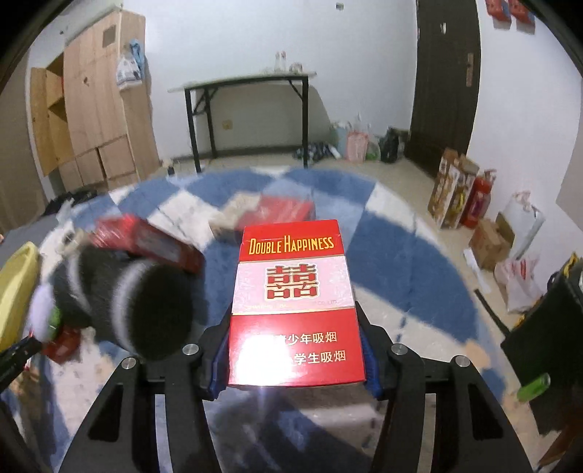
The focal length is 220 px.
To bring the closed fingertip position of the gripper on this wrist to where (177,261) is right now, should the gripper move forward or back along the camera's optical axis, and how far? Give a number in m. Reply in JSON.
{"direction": "forward", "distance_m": 0.035}

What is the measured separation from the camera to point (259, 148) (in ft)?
6.05

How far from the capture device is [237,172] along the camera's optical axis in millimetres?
333

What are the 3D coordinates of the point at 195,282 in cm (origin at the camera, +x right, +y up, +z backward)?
(-8.8, -3.1, -18.5)

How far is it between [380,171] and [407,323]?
5.674 feet

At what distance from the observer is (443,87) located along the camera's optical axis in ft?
3.65

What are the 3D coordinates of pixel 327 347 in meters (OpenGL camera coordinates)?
(0.013, -0.041, -0.085)

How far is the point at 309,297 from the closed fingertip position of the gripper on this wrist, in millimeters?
32

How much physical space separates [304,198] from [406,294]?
0.538ft

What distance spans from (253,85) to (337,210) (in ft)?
5.92

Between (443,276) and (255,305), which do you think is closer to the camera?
(255,305)

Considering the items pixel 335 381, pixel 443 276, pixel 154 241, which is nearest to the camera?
pixel 335 381

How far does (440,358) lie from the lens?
0.12 meters

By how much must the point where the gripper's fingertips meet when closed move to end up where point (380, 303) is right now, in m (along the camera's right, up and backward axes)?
(0.065, -0.008, -0.034)

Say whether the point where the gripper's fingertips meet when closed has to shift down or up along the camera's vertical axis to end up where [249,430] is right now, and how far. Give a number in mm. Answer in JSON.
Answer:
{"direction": "down", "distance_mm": 75}

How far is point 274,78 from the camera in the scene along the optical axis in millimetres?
1154

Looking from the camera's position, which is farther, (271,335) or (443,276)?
(443,276)

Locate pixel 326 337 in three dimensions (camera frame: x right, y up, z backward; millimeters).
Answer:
(13, -37, -88)

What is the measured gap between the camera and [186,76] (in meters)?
1.32

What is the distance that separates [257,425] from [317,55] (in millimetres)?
2076

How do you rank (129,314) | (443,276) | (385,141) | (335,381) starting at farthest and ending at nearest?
1. (385,141)
2. (443,276)
3. (129,314)
4. (335,381)

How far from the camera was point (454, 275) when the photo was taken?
0.18 meters

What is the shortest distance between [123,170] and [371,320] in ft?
6.77

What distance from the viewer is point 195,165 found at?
4.975 feet

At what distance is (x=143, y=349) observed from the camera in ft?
0.33

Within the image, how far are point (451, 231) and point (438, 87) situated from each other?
1215 mm

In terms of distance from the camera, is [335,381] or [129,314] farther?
[129,314]
